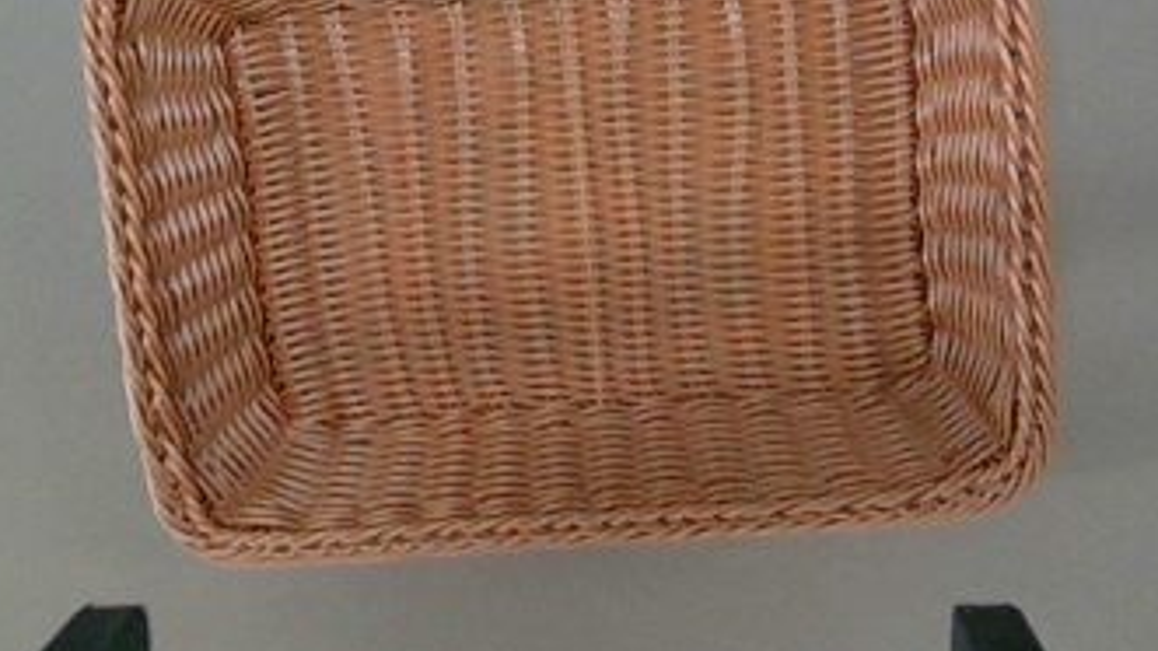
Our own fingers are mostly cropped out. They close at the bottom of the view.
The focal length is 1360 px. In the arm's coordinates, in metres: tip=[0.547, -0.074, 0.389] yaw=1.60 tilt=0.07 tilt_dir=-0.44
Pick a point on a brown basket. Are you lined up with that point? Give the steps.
Brown basket: at (554, 215)
Going straight down, the gripper lands at: (644, 137)
Offset right in the picture ~ -0.037 m
Offset up in the picture ~ -0.031 m
Picture right, in the arm's axes = (cos(yaw), sin(yaw)) = (cos(1.60), sin(1.60)) = (-0.029, 1.000)
Picture up, in the arm's axes = (-sin(yaw), cos(yaw)) = (-1.000, -0.029)
Move = offset right * picture right + offset up * picture up = -0.037 * (-0.029, 1.000) + (-0.031) * (-1.000, -0.029) = (0.032, -0.036) m
Goal = tip + move = (0.547, -0.074) + (0.032, -0.036) = (0.579, -0.110) m
Length of the move = sqrt(0.032**2 + (-0.036)**2) = 0.048 m
Lined up (within 0.02 m)? 0.048 >= 0.02, so no
